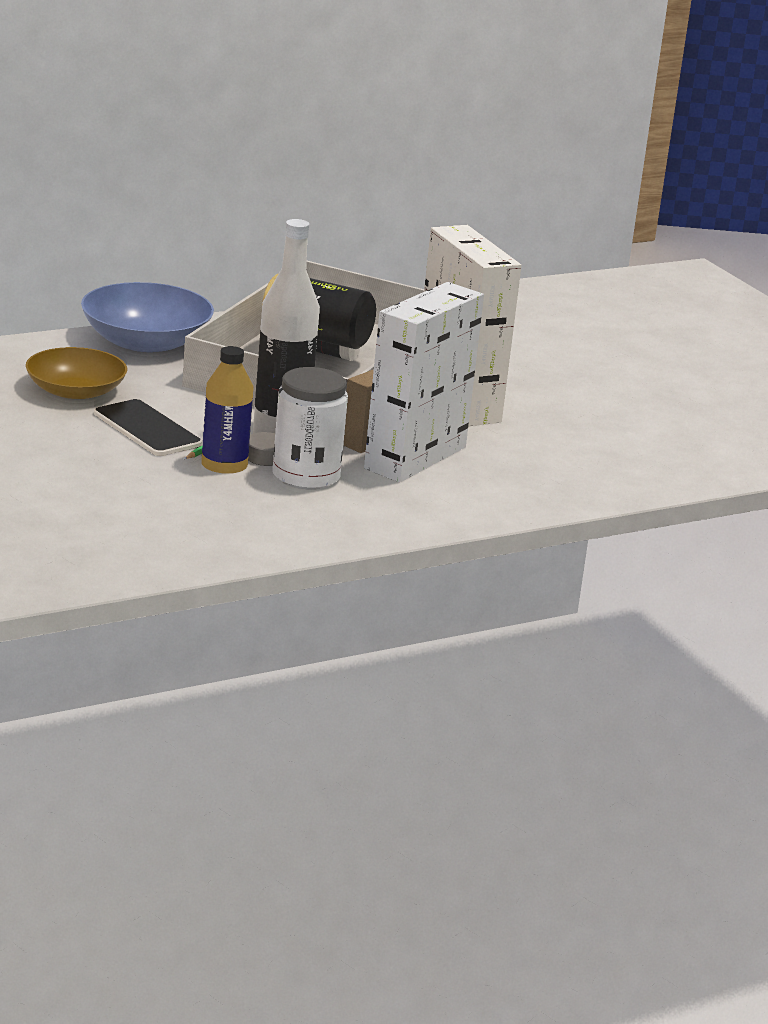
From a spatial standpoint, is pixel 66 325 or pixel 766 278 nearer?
pixel 66 325

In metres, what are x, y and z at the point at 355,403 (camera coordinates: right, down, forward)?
(-0.038, -0.144, 3.133)

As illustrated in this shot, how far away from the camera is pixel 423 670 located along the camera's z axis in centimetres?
426.5

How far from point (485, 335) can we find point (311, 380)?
0.32 metres

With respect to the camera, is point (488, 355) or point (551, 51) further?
point (551, 51)

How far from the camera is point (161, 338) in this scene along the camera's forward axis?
10.956 feet

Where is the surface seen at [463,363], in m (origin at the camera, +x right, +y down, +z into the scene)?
(0.105, -0.197, 3.119)

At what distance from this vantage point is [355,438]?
10.339 feet

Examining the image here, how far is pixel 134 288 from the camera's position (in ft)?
11.45

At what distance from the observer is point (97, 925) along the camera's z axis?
3.50m

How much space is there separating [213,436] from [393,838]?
0.99 m

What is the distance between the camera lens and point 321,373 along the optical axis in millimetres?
3032

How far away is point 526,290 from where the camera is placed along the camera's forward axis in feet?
12.36

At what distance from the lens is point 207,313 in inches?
135.32

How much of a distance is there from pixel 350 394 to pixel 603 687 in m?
1.31

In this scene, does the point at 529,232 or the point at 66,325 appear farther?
the point at 529,232

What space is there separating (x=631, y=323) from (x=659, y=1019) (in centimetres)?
106.4
